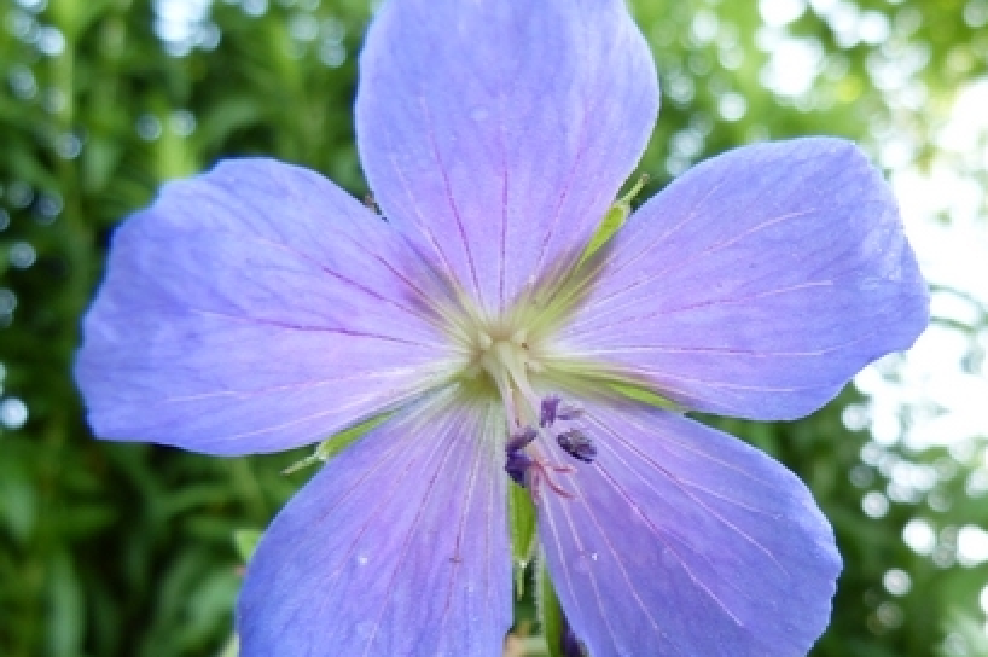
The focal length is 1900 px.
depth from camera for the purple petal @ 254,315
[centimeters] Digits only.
9.0
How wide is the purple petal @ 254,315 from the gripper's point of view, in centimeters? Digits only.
1.4
